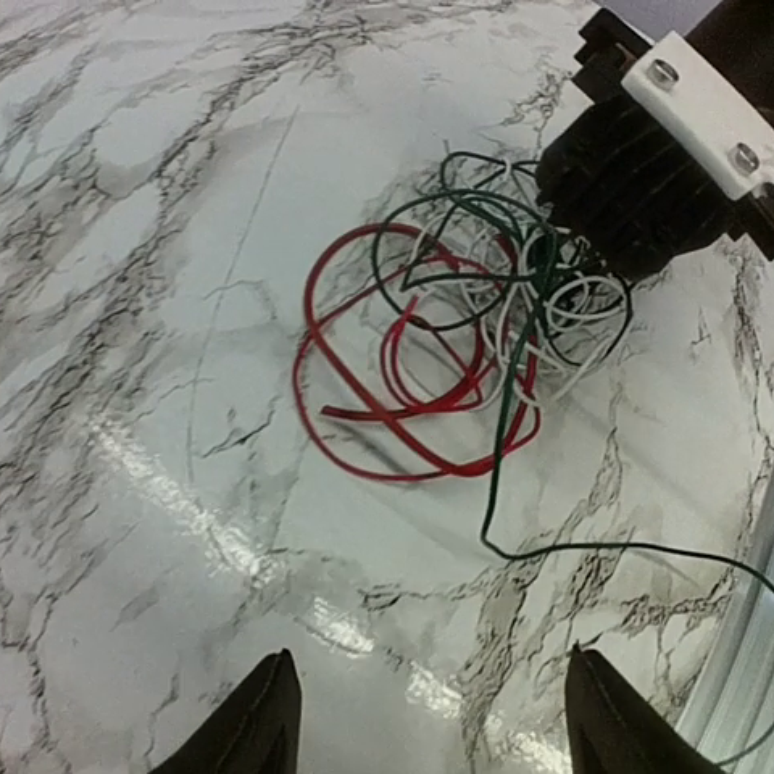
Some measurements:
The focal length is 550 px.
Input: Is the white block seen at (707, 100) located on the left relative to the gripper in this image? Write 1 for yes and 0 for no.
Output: 0
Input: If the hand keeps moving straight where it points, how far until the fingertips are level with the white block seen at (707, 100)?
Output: Looks like 5 centimetres.
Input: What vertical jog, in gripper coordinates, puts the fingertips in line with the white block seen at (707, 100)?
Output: Go 11 centimetres up.
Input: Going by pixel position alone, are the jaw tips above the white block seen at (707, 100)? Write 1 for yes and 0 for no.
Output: 0.
